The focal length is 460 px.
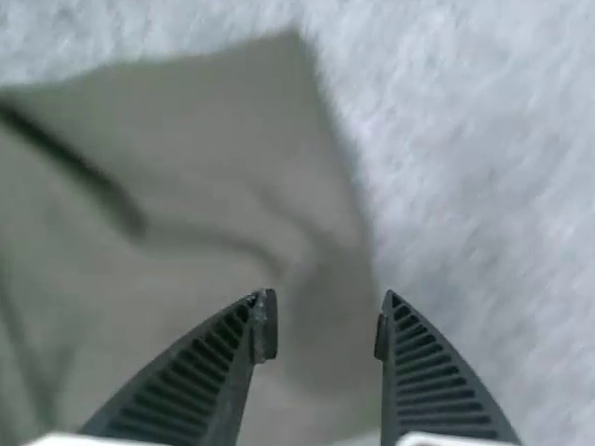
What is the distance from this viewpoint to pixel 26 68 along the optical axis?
0.572ft

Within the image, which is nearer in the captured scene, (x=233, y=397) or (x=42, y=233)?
(x=233, y=397)

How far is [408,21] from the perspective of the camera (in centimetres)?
19.9

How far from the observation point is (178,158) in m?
0.18

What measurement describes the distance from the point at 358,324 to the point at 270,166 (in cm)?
8.1

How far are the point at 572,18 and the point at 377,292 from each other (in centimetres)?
15.5

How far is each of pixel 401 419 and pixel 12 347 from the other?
0.16m

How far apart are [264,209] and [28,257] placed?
9.3 centimetres

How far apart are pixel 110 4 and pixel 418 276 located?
170 millimetres

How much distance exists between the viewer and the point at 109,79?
17.7 centimetres

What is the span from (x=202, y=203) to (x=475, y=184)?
0.12m

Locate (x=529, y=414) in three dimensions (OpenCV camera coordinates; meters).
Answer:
(0.115, 0.095, 0.229)

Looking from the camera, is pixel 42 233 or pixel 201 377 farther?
pixel 42 233

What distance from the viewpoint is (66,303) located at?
0.595 ft

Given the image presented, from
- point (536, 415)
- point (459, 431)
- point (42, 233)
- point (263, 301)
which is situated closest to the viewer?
point (459, 431)

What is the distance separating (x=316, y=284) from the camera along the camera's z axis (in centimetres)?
20.1

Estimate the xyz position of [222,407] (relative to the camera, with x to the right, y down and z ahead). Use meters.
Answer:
(-0.015, 0.036, 0.090)

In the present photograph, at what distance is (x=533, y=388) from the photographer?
228 mm

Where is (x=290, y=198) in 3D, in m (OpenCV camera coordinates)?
(-0.003, -0.011, 0.195)

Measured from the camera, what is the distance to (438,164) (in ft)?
0.68

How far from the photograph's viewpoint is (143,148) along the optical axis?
0.18 metres

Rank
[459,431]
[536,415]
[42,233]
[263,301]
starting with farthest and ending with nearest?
[536,415]
[42,233]
[263,301]
[459,431]

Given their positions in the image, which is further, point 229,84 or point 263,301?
point 229,84
